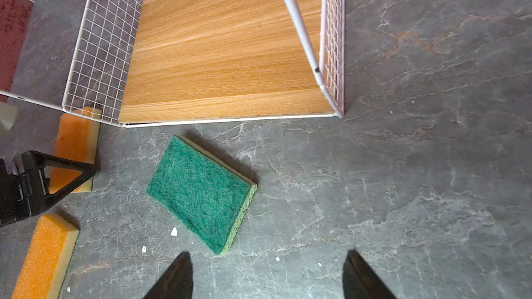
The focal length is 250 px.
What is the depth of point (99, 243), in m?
0.33
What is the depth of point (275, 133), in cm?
25.6
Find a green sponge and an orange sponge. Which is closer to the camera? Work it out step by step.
Green sponge: at (205, 192), depth ≈ 25.1 cm
Orange sponge: at (43, 271), depth ≈ 33.3 cm
Comparison: 25.1 < 33.3
Closer to the camera: green sponge
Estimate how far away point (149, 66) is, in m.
0.34
